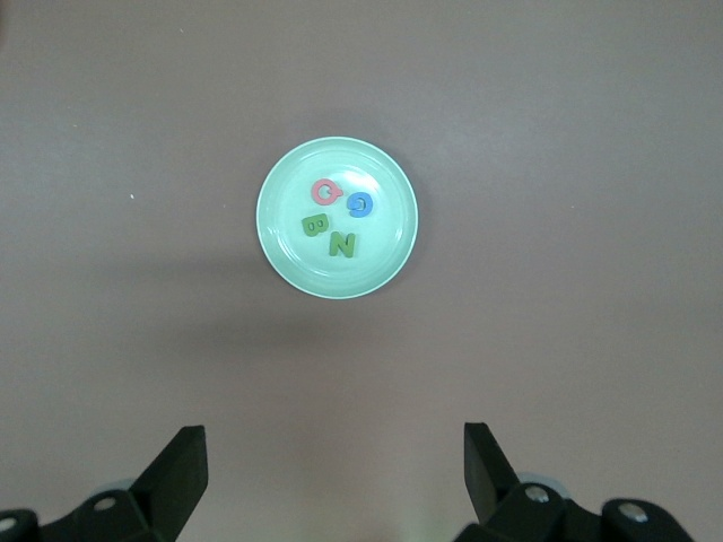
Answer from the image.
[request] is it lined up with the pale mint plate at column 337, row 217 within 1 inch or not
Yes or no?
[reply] no
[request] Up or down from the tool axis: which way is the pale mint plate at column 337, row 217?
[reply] up
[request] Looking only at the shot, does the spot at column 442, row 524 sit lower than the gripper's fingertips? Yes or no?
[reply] yes
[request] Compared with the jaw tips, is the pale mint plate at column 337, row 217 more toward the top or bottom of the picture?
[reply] top
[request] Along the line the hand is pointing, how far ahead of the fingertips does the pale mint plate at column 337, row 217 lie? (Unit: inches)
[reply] 16.0 inches
